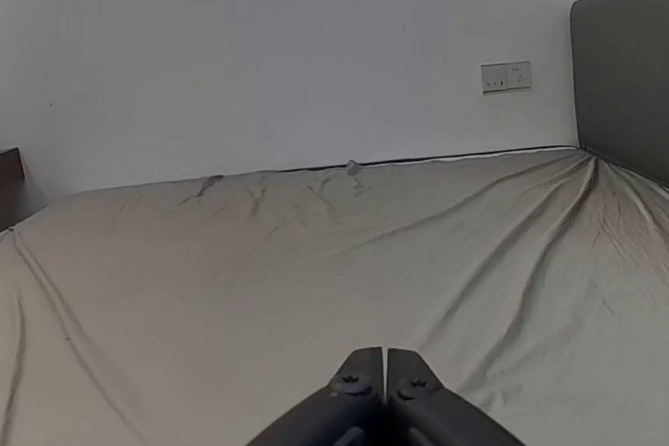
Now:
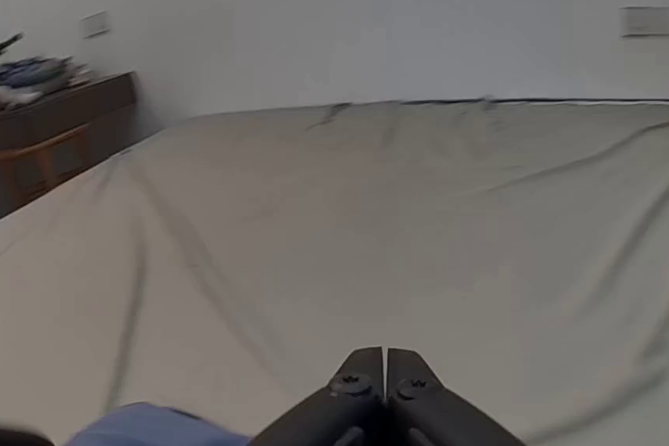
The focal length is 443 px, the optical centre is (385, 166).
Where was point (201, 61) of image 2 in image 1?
[83, 137]
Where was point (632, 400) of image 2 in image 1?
hidden
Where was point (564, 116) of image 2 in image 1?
[424, 174]
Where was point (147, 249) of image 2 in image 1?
[29, 323]
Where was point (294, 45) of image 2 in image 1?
[169, 120]
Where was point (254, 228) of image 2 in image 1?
[125, 299]
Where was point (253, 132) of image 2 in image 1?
[131, 207]
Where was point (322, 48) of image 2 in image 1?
[196, 122]
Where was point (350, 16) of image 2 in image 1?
[220, 90]
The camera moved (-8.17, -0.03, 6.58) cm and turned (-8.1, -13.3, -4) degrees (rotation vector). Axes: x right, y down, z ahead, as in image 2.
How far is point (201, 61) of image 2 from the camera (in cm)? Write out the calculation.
In image 1: (83, 137)
Lens distortion: too large to triangulate
Depth ≈ 163.5 cm
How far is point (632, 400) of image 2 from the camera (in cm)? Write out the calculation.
In image 1: hidden, so can't triangulate
Depth ≈ 32.3 cm
